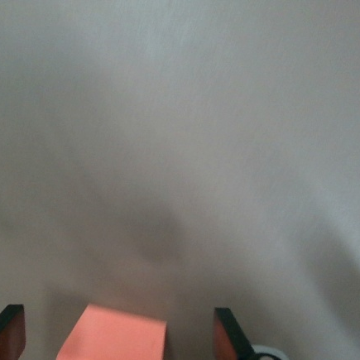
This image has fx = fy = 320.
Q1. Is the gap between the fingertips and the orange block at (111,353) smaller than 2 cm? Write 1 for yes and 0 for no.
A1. 0

